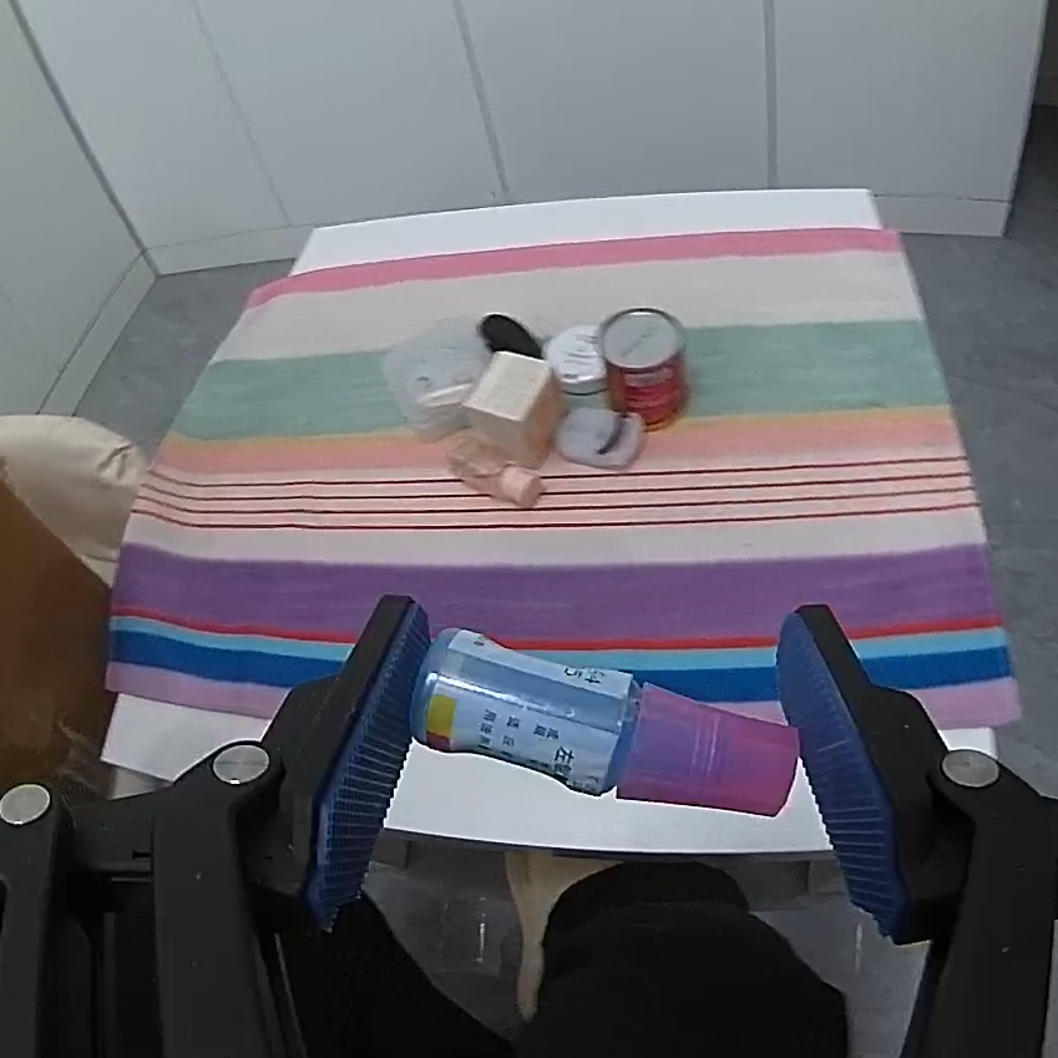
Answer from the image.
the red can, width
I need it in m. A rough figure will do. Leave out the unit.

0.05

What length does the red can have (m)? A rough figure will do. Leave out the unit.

0.08

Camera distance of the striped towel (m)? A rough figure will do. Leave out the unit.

0.48

